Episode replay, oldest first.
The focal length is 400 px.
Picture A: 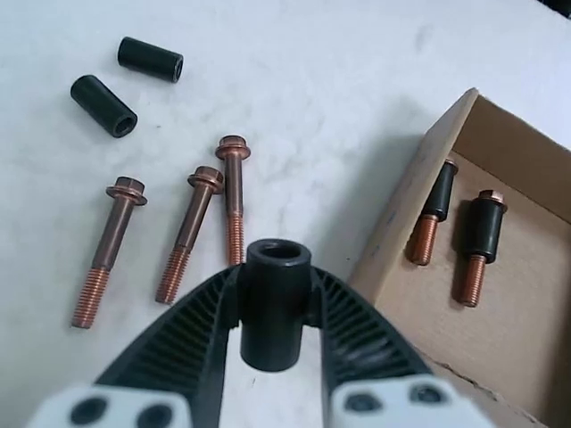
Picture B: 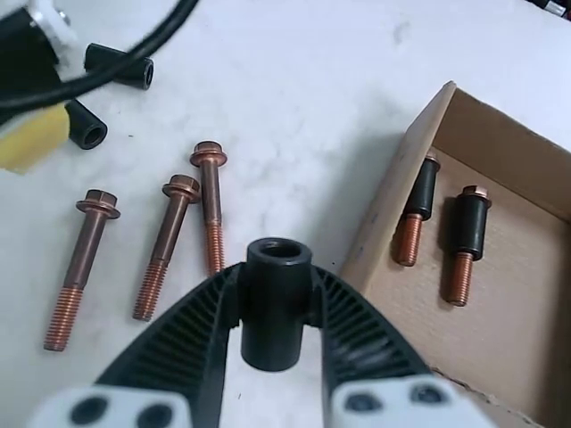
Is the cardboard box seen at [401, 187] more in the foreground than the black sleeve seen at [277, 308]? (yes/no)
No
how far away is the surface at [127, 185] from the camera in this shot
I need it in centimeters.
21.9 centimetres
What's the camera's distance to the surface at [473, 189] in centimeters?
24.9 centimetres
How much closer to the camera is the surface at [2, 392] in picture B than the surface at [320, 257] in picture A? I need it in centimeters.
6.0 centimetres
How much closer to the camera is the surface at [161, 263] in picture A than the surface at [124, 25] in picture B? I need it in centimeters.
4.4 centimetres
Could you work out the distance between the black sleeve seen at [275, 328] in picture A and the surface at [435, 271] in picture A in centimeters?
15.5 centimetres
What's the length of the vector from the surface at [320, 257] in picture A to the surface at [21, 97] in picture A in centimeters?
19.2 centimetres
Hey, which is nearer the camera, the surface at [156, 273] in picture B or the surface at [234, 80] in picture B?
The surface at [156, 273] in picture B
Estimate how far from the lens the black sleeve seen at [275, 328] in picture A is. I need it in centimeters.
12.1 centimetres
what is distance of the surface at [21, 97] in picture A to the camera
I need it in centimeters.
22.7 centimetres
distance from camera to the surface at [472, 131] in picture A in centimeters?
25.5 centimetres
